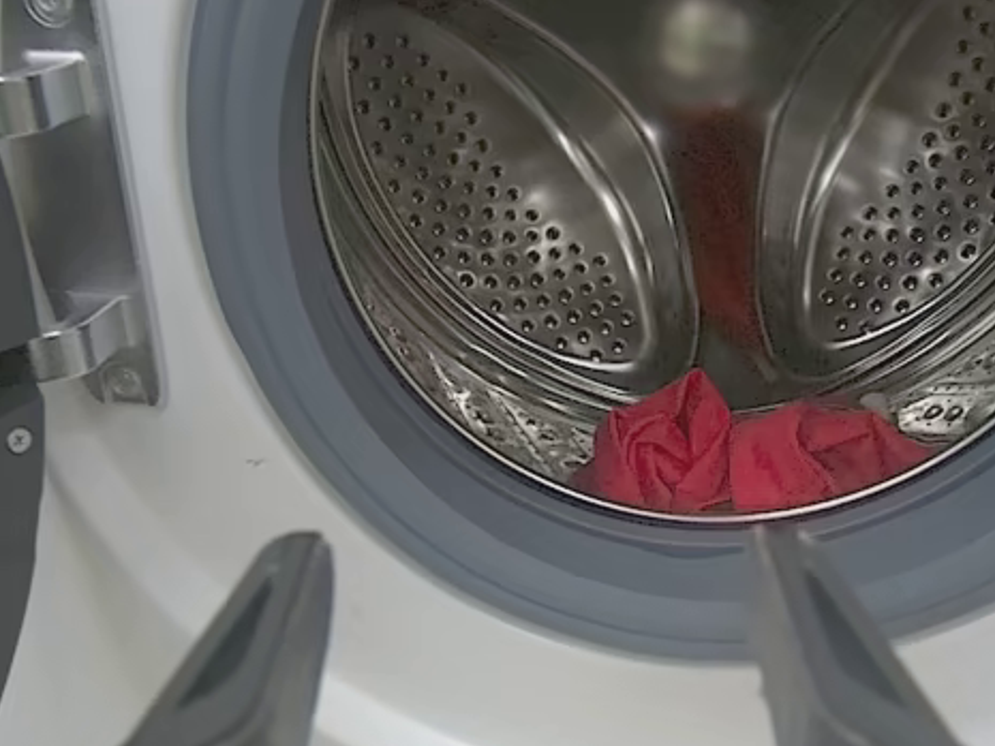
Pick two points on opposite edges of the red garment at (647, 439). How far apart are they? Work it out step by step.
True size ≈ 6.6 cm
Edges: (595, 438), (725, 442)
Size in pixels = √((725 − 595)² + (442 − 438)²) = 130 px
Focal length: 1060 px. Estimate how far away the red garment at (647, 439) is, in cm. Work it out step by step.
Depth = focal length × true size ÷ size in pixels = 1060 × 6.6 ÷ 130 = 53.8 cm
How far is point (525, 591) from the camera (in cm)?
40.7
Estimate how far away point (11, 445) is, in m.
0.32
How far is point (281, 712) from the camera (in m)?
0.09
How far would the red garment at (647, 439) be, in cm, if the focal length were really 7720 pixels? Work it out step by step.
Depth = focal length × true size ÷ size in pixels = 7720 × 6.6 ÷ 130 = 391.9 cm
